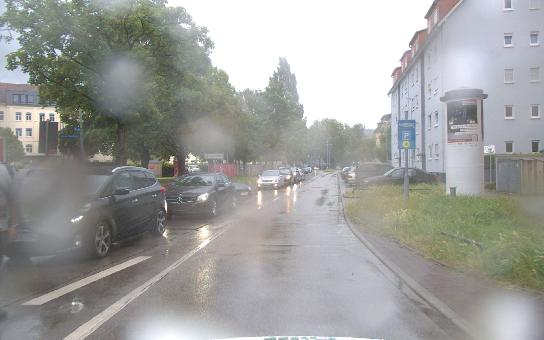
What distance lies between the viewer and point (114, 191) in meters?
8.81

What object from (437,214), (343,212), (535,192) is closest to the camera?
(437,214)

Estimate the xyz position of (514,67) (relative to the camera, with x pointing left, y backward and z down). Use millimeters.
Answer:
(-18976, -36512, -7623)

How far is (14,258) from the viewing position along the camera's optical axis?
4811 millimetres

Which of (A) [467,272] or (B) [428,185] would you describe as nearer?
(A) [467,272]

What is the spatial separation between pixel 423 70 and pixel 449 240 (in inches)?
1675

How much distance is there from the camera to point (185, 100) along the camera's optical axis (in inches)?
1218

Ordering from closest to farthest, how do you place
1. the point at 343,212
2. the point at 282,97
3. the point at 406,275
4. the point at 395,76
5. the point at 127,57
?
the point at 406,275 < the point at 127,57 < the point at 343,212 < the point at 282,97 < the point at 395,76

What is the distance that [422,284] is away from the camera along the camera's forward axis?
6.08 metres

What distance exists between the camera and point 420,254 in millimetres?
8061

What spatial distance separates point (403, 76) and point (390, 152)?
2179cm

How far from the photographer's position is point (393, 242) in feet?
30.5

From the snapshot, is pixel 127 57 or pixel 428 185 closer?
pixel 127 57

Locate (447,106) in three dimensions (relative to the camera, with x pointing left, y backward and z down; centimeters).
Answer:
(-648, -1733, -220)

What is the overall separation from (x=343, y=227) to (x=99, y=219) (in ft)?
22.1

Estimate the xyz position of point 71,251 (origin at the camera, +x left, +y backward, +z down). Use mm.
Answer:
(3385, -7550, 1321)

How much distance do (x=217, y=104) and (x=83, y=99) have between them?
61.8 feet

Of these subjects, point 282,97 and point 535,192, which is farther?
point 282,97

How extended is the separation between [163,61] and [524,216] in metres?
12.8

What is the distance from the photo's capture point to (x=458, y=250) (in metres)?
7.29

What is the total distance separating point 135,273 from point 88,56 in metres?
11.8

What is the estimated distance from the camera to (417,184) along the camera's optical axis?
25725mm

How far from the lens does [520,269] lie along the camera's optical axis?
5.99 meters
